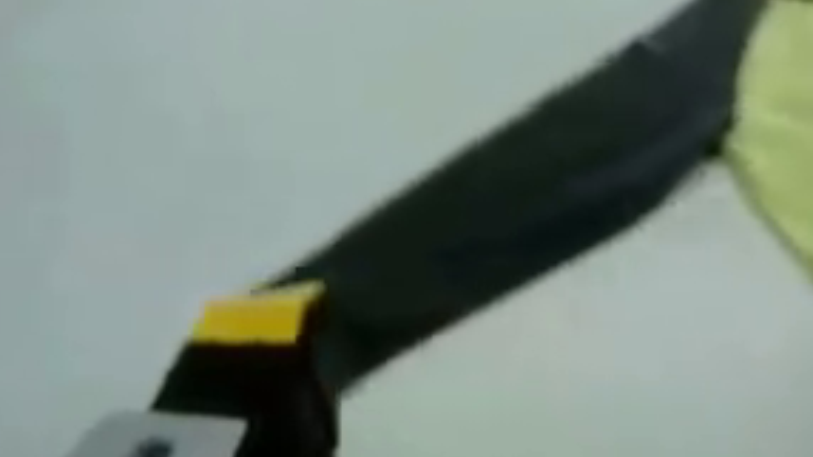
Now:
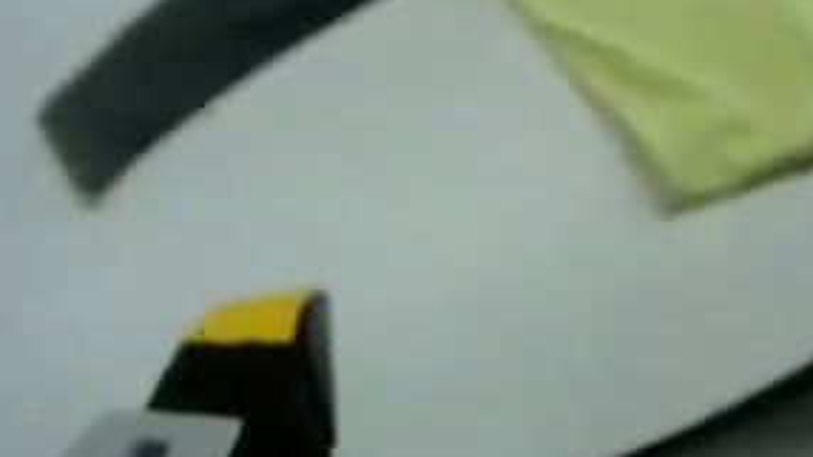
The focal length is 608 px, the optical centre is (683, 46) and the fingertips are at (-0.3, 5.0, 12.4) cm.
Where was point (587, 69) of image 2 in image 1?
out of view
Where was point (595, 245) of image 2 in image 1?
out of view
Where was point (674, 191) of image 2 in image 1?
out of view
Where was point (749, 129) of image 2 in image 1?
out of view
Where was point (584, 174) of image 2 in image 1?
out of view
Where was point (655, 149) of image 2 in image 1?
out of view
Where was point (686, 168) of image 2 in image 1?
out of view
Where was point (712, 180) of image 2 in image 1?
out of view
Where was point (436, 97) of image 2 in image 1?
[708, 324]
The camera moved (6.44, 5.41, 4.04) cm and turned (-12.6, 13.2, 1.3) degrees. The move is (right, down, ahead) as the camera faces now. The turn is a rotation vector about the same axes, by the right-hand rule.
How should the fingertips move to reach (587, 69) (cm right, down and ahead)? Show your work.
Same point in image 1: out of view, so can't triangulate
Depth: about 29.8 cm
Right of the camera = (x - centre x) * depth / focal length = (587 - 683) * 29.8 / 608 = -4.7 cm
Down from the camera = (y - centre y) * depth / focal length = (69 - 46) * 29.8 / 608 = 1.1 cm
Offset = (right, down, depth) - fingertips = (-4.7, 1.1, 29.8) - (-0.3, 5.0, 12.4) = (-4.4, -3.9, 17.4) cm
Between the fingers? no
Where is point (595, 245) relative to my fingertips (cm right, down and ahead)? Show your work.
Same point in image 1: out of view, so can't triangulate
Depth: about 25.0 cm
Right of the camera: about -3.8 cm
Down from the camera: about 8.6 cm
Offset = (right, down, depth) - fingertips = (-3.8, 8.6, 25.0) - (-0.3, 5.0, 12.4) = (-3.5, 3.6, 12.6) cm
Between the fingers? no
